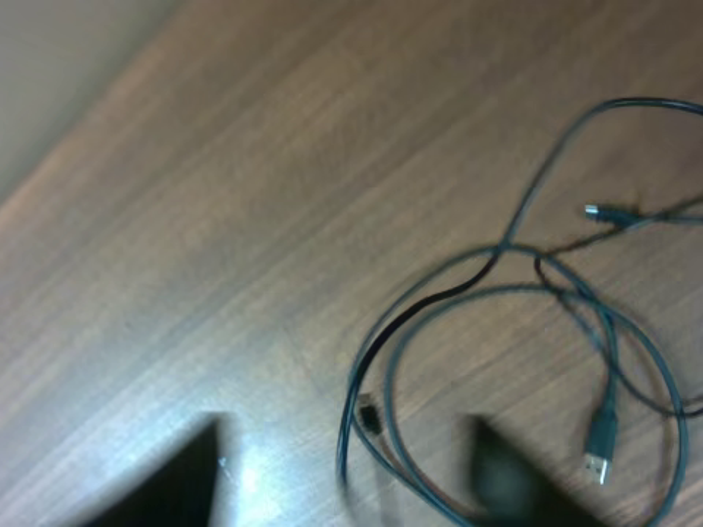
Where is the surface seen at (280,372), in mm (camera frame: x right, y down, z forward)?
(-52, 80, 348)

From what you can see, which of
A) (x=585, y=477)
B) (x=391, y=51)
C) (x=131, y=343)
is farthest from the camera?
(x=131, y=343)

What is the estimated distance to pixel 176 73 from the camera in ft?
1.35

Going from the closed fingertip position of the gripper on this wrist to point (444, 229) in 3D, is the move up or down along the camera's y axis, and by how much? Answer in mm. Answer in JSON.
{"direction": "up", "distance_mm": 58}

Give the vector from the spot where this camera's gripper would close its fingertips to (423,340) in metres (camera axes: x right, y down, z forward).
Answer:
(0.048, 0.017, 0.223)

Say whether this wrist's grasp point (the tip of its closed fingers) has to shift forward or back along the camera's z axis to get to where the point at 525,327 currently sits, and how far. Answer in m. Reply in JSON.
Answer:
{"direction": "forward", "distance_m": 0.204}

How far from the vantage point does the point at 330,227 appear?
34.9cm

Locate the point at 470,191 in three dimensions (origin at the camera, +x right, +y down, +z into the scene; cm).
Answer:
(8.0, -4.9, 31.9)

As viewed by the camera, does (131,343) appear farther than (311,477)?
Yes

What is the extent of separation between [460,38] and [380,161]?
10.3 centimetres

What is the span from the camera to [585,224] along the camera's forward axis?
0.965 ft

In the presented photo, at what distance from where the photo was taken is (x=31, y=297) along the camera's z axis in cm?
43.5

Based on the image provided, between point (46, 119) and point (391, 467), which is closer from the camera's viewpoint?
point (391, 467)

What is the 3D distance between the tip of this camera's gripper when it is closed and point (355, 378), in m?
0.24

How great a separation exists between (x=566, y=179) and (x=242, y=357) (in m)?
0.26

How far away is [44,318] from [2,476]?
5.73 inches

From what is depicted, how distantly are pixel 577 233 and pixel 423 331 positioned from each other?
0.378 ft

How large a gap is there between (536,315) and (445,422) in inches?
3.54

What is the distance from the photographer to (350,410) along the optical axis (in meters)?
0.33

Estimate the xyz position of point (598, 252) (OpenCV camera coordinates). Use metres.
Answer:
(0.152, -0.007, 0.290)

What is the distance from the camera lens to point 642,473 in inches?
10.64

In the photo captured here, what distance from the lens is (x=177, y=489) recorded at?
6.3 centimetres

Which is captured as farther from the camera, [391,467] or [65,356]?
[65,356]

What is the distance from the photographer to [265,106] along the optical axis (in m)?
0.38

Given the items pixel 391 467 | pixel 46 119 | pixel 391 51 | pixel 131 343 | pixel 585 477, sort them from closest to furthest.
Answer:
pixel 585 477 → pixel 391 467 → pixel 391 51 → pixel 131 343 → pixel 46 119

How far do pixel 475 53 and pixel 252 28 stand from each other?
18.5 cm

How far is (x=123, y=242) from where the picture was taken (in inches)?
16.07
